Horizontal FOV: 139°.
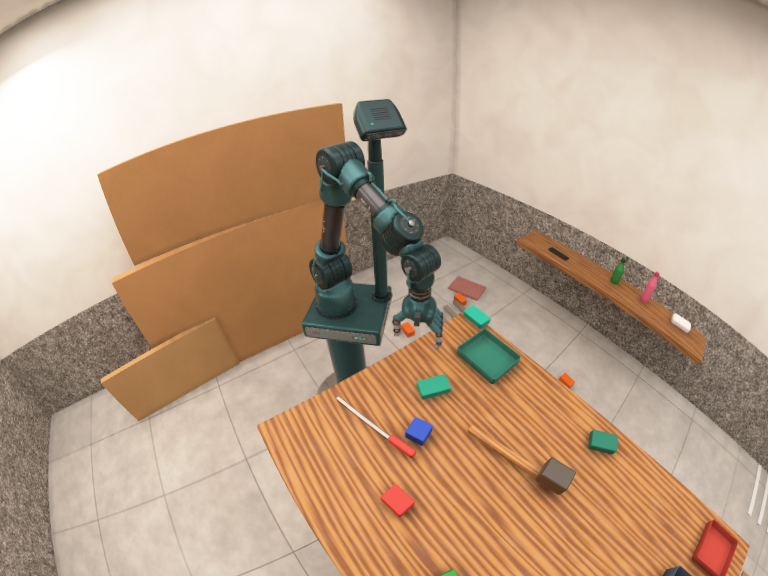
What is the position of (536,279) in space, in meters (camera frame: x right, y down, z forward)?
(1.316, -0.073, 2.511)

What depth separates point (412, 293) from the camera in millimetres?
785

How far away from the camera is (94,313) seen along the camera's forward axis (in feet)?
4.96

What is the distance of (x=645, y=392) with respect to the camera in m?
1.62

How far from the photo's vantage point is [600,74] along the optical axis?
1322mm

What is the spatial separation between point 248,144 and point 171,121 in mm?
561

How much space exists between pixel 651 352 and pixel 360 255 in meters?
2.53

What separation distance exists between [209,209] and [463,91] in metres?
2.21

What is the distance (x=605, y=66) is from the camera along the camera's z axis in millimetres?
1264

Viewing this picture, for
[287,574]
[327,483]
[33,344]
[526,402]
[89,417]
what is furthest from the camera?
[89,417]

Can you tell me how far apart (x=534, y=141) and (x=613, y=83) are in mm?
780

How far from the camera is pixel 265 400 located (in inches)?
71.17

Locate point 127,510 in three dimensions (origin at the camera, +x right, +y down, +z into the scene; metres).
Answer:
(-1.523, 1.321, 1.092)

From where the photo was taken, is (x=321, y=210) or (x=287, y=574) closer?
(x=287, y=574)

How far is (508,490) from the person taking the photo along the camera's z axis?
68.2 cm

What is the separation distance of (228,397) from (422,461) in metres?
1.55

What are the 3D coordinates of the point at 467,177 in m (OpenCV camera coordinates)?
(0.768, -1.016, 2.717)

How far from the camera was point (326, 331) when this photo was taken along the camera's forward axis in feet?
3.95

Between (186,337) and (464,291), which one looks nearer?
(186,337)

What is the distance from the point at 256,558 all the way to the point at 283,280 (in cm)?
162.9

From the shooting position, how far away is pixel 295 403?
179.7cm

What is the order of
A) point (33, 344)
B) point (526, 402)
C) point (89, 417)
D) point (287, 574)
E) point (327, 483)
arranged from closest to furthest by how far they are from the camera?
point (327, 483) < point (526, 402) < point (287, 574) < point (33, 344) < point (89, 417)

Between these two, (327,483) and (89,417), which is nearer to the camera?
(327,483)
